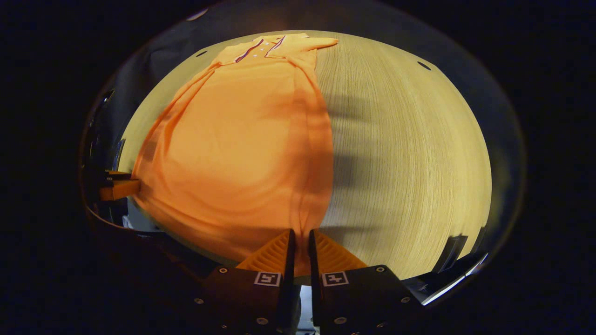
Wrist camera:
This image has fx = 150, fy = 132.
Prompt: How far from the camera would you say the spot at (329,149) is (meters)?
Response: 0.149

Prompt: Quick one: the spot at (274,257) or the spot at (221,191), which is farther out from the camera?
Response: spot at (221,191)

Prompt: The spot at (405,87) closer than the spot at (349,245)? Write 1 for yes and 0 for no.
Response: 0

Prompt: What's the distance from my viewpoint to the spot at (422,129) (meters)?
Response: 0.152

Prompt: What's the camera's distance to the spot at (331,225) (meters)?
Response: 0.130

